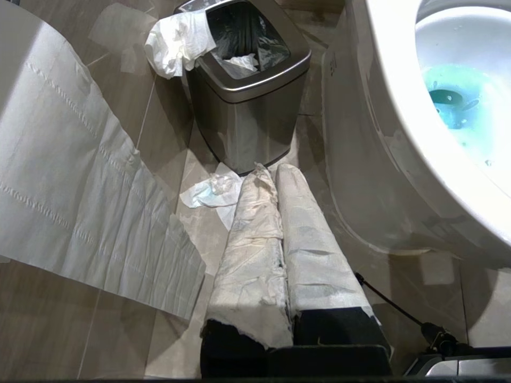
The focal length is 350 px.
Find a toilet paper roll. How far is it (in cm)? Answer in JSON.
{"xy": [28, 185], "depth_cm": 16.1}
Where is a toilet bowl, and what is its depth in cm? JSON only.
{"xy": [451, 72], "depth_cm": 58.3}
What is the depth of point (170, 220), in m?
0.380
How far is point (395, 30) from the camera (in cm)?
42.0
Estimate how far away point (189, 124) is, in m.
0.861
